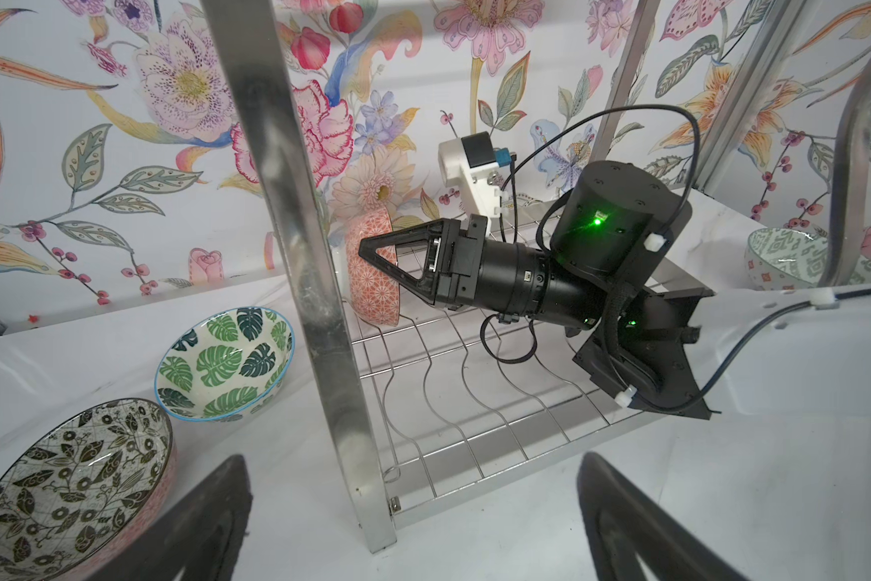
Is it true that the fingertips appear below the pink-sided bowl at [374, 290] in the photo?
yes
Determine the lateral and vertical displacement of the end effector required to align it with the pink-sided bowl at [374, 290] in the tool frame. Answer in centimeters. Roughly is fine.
4 centimetres to the left and 5 centimetres down
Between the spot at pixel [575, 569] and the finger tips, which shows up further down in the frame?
the spot at pixel [575, 569]
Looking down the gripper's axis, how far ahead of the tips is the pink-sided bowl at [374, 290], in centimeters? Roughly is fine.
20 centimetres
